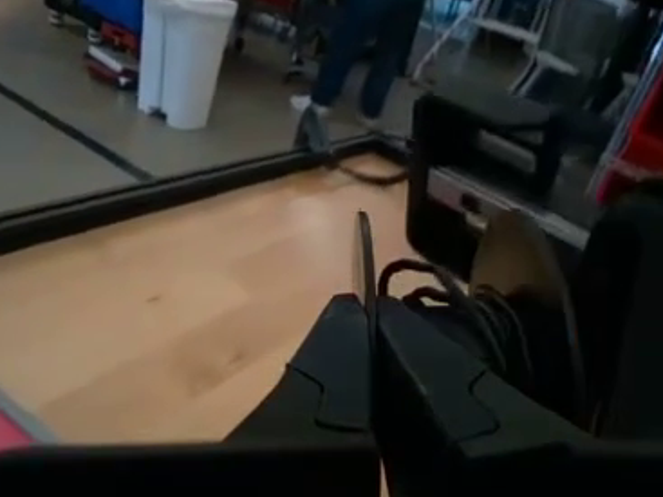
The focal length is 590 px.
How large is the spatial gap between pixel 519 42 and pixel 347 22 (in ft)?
7.247

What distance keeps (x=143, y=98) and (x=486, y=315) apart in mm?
2949

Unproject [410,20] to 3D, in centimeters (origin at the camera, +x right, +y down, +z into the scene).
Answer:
(45.3, -130.2, 329.6)

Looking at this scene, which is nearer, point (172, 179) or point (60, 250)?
point (60, 250)

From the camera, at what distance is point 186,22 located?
98.53 inches

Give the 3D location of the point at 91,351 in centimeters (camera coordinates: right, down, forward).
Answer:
(-13.2, 5.6, 32.0)

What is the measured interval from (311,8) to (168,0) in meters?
1.359

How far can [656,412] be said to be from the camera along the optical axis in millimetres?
107

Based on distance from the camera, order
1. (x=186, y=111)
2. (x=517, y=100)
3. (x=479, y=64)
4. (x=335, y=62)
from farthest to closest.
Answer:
(x=479, y=64), (x=335, y=62), (x=186, y=111), (x=517, y=100)

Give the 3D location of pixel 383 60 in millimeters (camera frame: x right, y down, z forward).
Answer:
(304, -1098, 3378)

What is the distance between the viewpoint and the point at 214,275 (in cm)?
41.4

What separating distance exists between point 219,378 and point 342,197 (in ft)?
0.969

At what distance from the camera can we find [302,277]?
44.1 cm

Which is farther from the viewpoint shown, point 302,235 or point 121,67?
point 121,67

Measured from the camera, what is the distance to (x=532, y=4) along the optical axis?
4.503 metres

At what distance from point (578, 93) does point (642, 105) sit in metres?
1.375

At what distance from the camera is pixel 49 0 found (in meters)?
3.612

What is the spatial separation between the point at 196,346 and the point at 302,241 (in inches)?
6.51

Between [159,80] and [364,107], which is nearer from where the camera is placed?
[159,80]

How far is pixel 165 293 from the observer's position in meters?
0.381

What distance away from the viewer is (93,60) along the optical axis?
3.128m

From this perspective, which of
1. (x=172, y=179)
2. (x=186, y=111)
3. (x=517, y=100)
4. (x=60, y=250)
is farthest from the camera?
(x=186, y=111)

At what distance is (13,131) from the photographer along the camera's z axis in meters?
2.305
